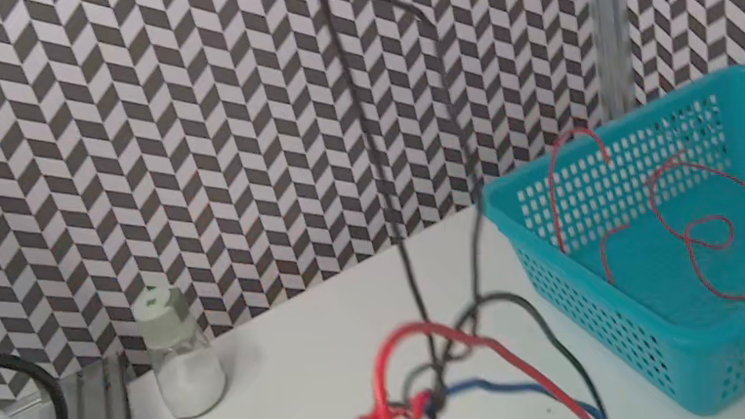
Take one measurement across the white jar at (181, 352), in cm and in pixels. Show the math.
True size ≈ 13.1 cm
Edge pixels: (156, 285), (203, 412)
Apparent size = √((203 − 156)² + (412 − 285)²) = 135 px
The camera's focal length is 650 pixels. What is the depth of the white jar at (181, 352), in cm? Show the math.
Depth = focal length × true size ÷ apparent size = 650 × 13.1 ÷ 135 = 63.1 cm
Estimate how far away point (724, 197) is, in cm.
69.8
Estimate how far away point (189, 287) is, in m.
0.79
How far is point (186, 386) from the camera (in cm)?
64.1
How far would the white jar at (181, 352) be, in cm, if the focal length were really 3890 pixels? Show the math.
Depth = focal length × true size ÷ apparent size = 3890 × 13.1 ÷ 135 = 377.5 cm
